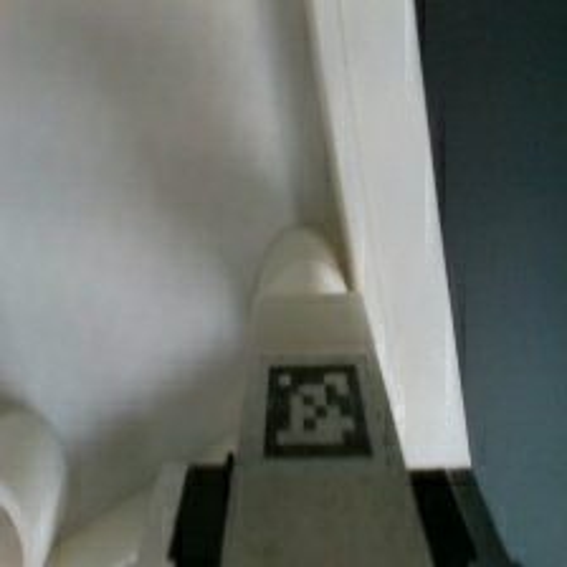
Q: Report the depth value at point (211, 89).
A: 5.4 in
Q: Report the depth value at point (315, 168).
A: 5.6 in
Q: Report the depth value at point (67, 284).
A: 5.7 in
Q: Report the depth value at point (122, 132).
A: 5.4 in
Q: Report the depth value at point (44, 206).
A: 5.5 in
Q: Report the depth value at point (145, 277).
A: 5.7 in
